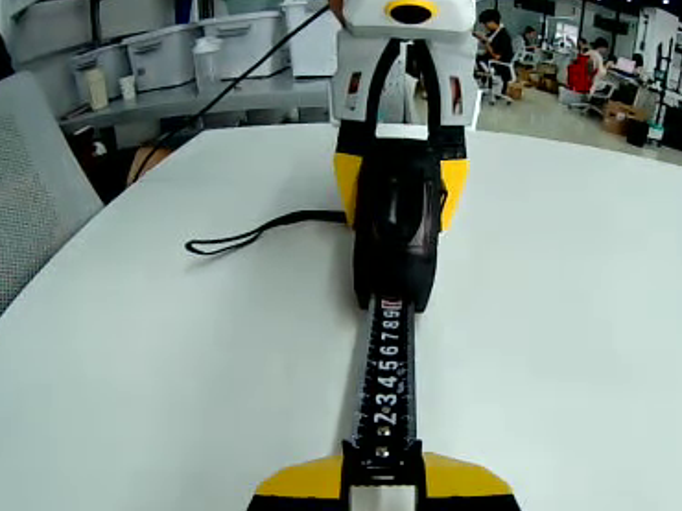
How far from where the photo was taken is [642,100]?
132.94 inches

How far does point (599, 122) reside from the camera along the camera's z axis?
149.21 inches

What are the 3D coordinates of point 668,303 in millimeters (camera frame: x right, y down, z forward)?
(242, 33, 214)

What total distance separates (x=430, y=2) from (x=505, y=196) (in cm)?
24.0

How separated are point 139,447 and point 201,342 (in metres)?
0.072

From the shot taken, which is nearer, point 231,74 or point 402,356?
point 402,356

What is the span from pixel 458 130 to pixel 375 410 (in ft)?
0.606

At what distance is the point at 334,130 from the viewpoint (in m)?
0.538

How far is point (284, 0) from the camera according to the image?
1.267 metres

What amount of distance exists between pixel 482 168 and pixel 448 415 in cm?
32.6

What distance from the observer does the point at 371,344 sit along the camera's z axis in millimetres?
169

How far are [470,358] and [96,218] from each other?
0.371 meters

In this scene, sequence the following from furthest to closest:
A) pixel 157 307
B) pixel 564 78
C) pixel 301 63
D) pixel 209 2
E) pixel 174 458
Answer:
pixel 564 78
pixel 209 2
pixel 301 63
pixel 157 307
pixel 174 458

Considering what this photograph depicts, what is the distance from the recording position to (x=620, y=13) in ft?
13.348

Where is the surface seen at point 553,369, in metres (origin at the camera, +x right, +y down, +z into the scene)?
(0.113, 0.061, 0.179)

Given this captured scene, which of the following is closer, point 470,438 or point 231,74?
point 470,438

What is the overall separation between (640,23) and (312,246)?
703.5 centimetres

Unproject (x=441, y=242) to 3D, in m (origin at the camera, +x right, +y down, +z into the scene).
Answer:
(0.075, -0.010, 0.285)

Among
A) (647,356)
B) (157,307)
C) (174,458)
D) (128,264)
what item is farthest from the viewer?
(128,264)

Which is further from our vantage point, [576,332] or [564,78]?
[564,78]

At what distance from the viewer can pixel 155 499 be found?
0.129 meters

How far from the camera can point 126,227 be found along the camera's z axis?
325 mm

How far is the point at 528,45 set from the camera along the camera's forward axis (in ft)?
15.406
